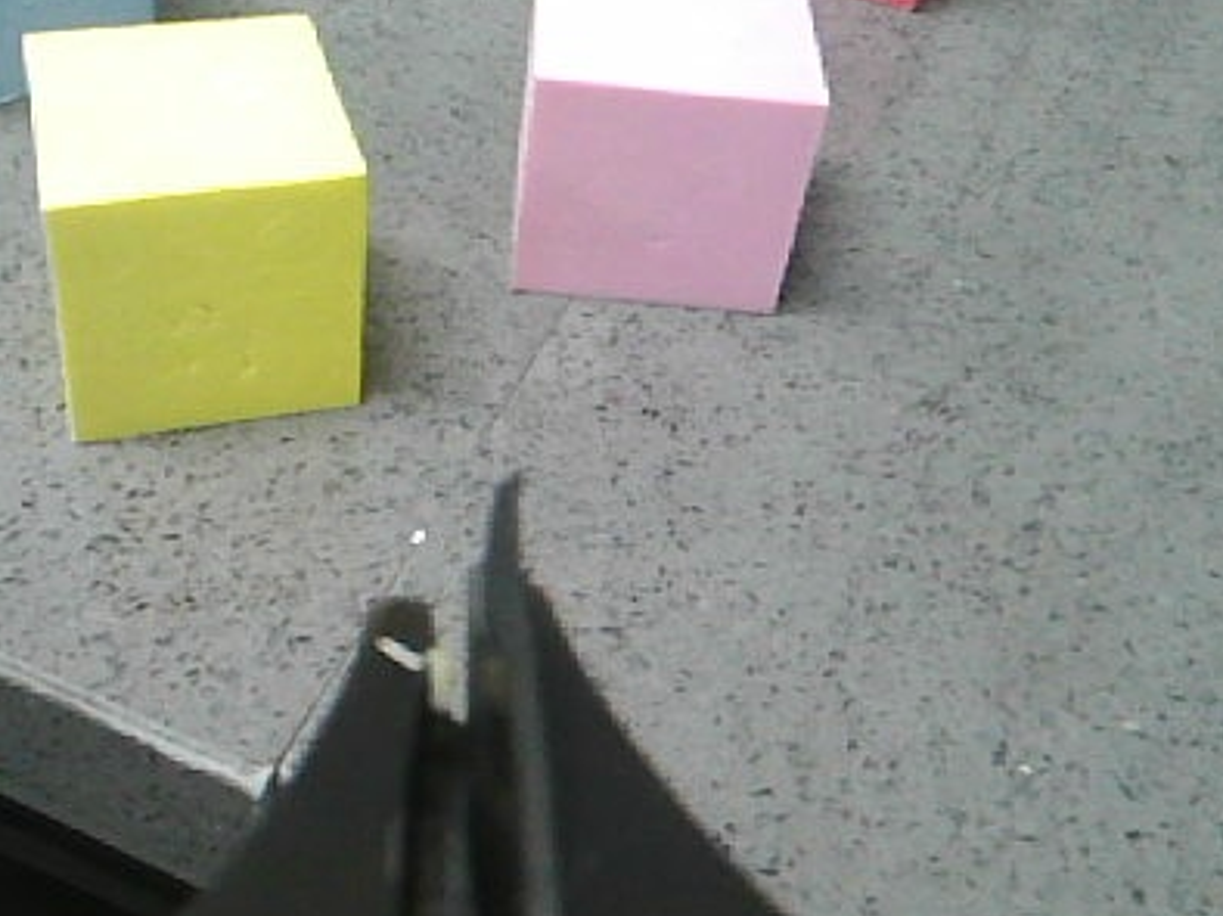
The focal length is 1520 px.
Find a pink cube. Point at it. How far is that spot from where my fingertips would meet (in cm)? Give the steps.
Where the fingertips would meet: pixel (473, 712), depth ≈ 11.7 cm
Pink cube: pixel (675, 72), depth ≈ 32.5 cm
Forward = object depth − fingertip depth = 32.5 − 11.7 = 20.8 cm
Right of the fingertips ≈ 4.8 cm
Down from the fingertips ≈ -7.9 cm
Straight-line distance = √(forward² + right² + down²) = √(20.8² + 4.8² + (-7.9)²) = 22.8 cm
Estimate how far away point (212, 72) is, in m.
0.311
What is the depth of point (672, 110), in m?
0.323
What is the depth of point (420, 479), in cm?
31.3
